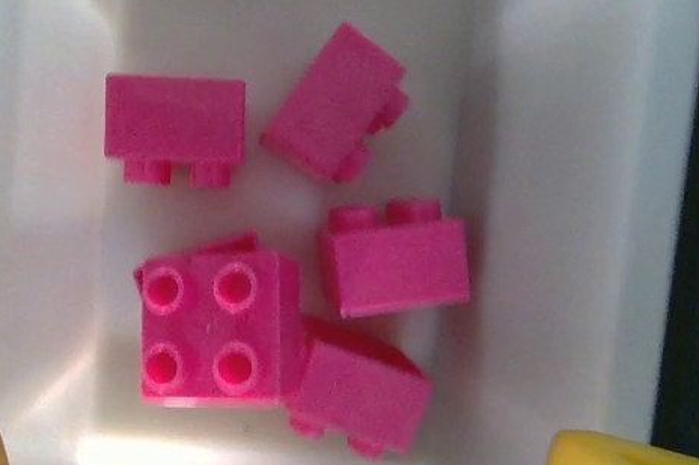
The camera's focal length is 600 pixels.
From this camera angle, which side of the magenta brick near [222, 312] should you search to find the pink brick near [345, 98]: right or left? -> right
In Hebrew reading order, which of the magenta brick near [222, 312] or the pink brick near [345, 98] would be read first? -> the pink brick
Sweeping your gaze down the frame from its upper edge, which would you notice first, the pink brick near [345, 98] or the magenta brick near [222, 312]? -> the pink brick
